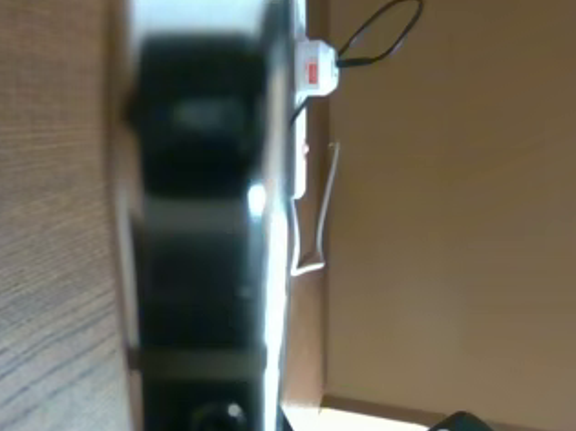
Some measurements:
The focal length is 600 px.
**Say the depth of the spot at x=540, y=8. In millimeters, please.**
821

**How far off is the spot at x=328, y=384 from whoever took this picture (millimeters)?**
985

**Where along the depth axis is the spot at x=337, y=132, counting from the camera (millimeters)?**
917

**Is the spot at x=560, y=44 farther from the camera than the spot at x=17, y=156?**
yes

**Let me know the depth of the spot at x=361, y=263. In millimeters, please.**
939

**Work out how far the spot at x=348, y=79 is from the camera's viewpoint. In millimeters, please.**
902

